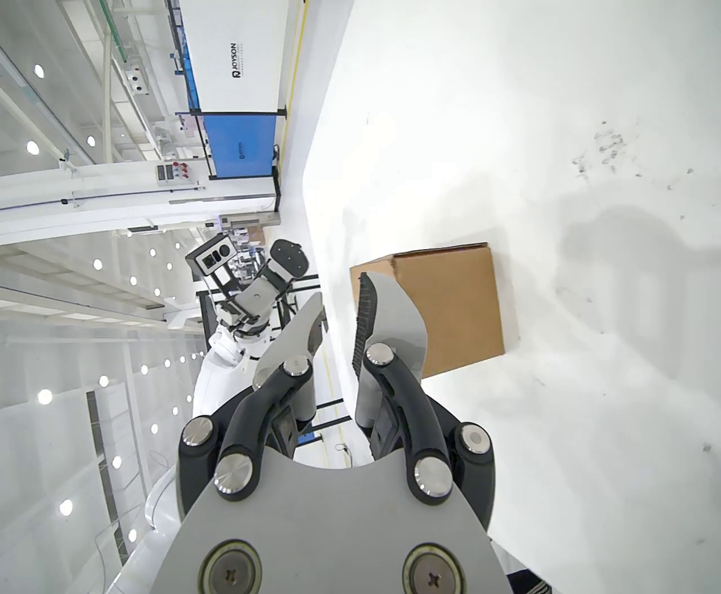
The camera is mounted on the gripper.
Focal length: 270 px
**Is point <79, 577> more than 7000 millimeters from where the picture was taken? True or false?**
false

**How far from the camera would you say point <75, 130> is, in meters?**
approx. 3.715 meters

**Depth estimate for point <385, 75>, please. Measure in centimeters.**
approx. 27.4 centimeters

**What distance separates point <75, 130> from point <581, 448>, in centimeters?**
approx. 586.4 centimeters

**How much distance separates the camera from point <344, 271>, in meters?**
approx. 0.502 meters

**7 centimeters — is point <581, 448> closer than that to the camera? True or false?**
false

